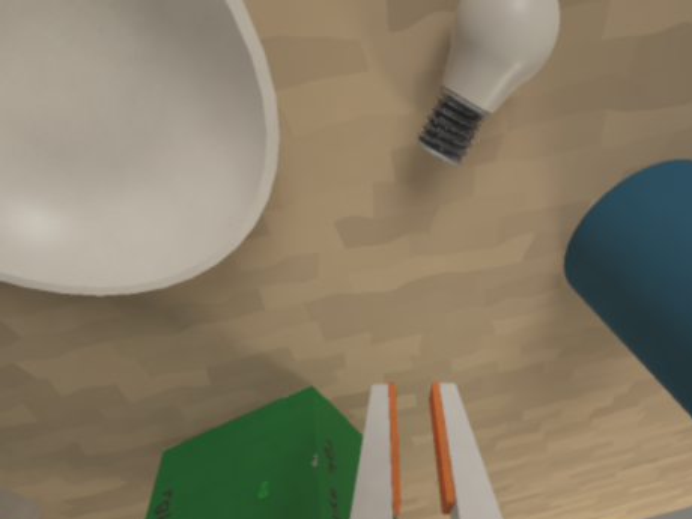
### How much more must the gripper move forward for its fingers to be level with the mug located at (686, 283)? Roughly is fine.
approx. 3 centimetres

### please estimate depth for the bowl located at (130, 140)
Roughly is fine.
approx. 11 centimetres

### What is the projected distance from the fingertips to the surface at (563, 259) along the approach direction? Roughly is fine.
approx. 8 centimetres

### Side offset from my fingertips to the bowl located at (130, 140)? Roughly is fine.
left by 8 centimetres

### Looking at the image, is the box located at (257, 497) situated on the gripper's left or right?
left

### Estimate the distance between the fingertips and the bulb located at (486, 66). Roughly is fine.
approx. 9 centimetres

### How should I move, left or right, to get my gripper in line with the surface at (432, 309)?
right

